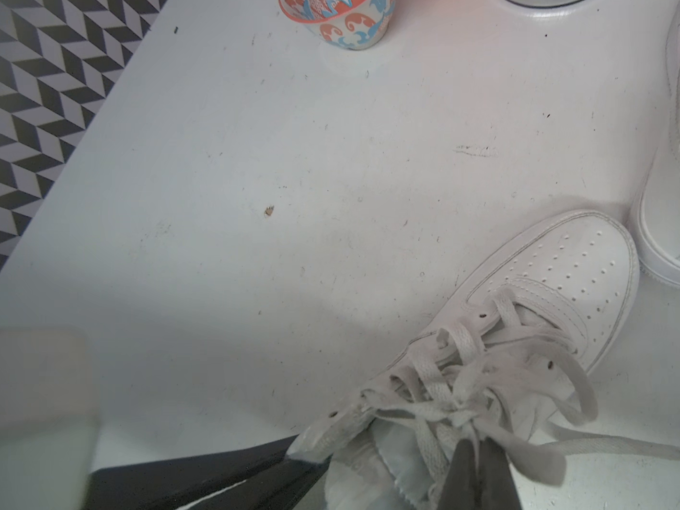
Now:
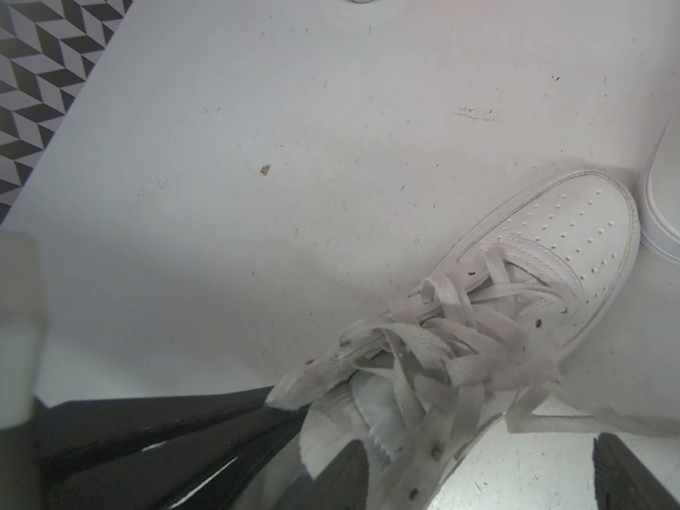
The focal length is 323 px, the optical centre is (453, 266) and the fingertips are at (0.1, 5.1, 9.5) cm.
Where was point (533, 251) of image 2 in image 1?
[540, 292]
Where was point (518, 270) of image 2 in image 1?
[527, 312]
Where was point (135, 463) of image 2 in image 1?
out of view
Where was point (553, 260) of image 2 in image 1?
[560, 302]
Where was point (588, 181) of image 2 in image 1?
[588, 222]
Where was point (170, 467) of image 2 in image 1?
out of view
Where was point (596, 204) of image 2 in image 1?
[598, 245]
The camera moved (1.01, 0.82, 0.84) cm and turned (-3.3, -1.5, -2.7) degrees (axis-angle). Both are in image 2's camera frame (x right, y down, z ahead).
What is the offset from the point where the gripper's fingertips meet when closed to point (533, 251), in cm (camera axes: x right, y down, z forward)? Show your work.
Same point in image 1: (540, 292)
Lens distortion: small, but non-square pixels can throw off triangulation
Depth by eye ≈ 17.1 cm
Right of the camera = (x − centre x) × depth / focal length = (533 − 453) × 17.1 / 323 = 4.2 cm
Down from the camera = (y − centre y) × depth / focal length = (251 − 266) × 17.1 / 323 = -0.8 cm
From the fingertips = (right, down, depth) − fingertips = (4.2, -0.8, 17.1) − (0.1, 5.1, 9.5) = (4.1, -5.9, 7.6) cm
Is that point where the fingertips would close? no
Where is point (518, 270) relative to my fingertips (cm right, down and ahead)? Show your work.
Same point in image 1: (527, 312)
Lens distortion: small, but non-square pixels can throw off triangulation
Depth by eye ≈ 16.8 cm
Right of the camera = (x − centre x) × depth / focal length = (518 − 453) × 16.8 / 323 = 3.4 cm
Down from the camera = (y − centre y) × depth / focal length = (270 − 266) × 16.8 / 323 = 0.2 cm
From the fingertips = (right, down, depth) − fingertips = (3.4, 0.2, 16.8) − (0.1, 5.1, 9.5) = (3.3, -4.9, 7.3) cm
Is that point where the fingertips would close? no
